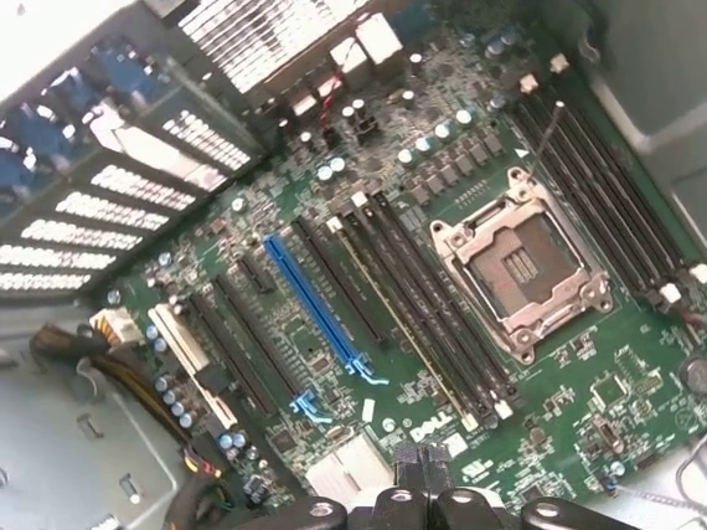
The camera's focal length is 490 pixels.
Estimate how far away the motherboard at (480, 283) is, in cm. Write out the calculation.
Physical size ≈ 30.8 cm
Endpoints: (222, 455), (646, 174)
Apparent size = √((646 − 222)² + (455 − 174)²) = 509 px
Depth = focal length × physical size / apparent size = 490 × 30.8 / 509 = 29.7 cm
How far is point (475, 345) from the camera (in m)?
0.291
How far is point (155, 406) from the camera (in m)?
0.299
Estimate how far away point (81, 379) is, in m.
0.267
